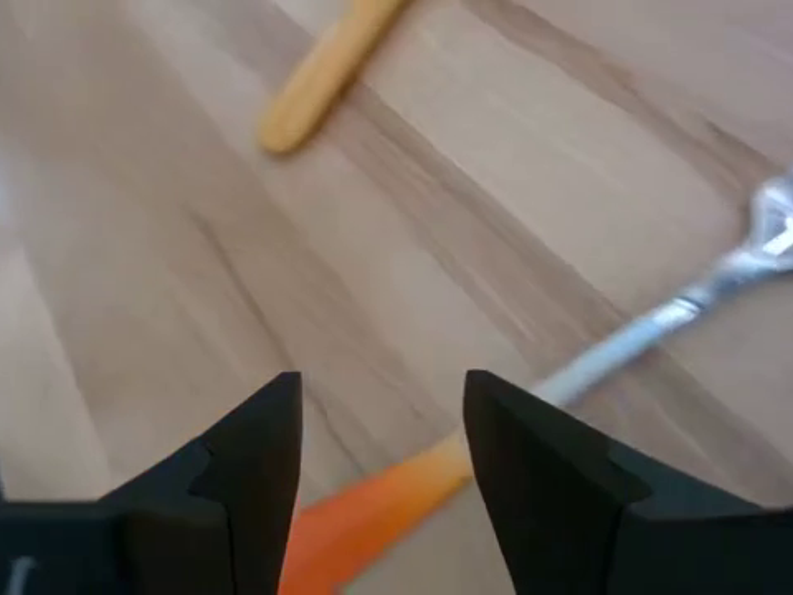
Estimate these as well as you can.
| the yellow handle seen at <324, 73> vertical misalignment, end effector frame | 2.4 in up. |
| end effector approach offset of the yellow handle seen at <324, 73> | 3.5 in. |
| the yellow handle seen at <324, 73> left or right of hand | Left. |
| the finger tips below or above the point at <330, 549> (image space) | Above. |
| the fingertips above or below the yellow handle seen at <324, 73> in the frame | Below. |
